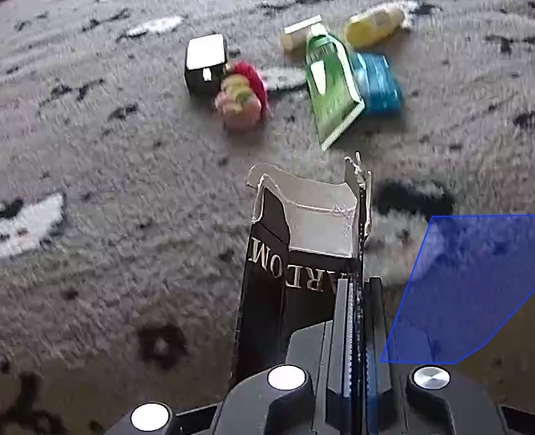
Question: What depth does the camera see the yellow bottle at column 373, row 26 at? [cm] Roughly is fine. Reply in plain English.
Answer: Approximately 38 centimeters.

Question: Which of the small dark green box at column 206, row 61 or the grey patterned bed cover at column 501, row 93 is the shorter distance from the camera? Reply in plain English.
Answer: Looks like the grey patterned bed cover.

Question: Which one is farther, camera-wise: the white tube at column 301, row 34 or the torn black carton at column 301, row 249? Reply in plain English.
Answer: That would be the white tube.

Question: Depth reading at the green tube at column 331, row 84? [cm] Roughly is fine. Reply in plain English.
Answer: The camera is 32 centimeters from the green tube at column 331, row 84.

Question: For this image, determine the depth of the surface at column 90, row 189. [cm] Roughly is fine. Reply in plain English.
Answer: Roughly 30 centimeters from the viewpoint.

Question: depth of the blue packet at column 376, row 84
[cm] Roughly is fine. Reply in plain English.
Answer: The camera is 32 centimeters from the blue packet at column 376, row 84.

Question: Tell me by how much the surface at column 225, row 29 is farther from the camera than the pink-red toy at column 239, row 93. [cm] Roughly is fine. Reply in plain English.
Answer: Approximately 14 centimeters.

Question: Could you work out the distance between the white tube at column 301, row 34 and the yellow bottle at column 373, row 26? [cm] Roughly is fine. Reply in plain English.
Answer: Roughly 7 centimeters in a straight line.

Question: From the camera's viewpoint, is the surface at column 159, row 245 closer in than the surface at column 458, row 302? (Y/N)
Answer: N

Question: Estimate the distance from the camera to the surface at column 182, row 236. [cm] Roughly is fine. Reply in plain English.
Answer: 26 centimeters.

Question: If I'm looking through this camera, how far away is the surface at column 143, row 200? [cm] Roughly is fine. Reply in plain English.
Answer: It's 29 centimeters away.

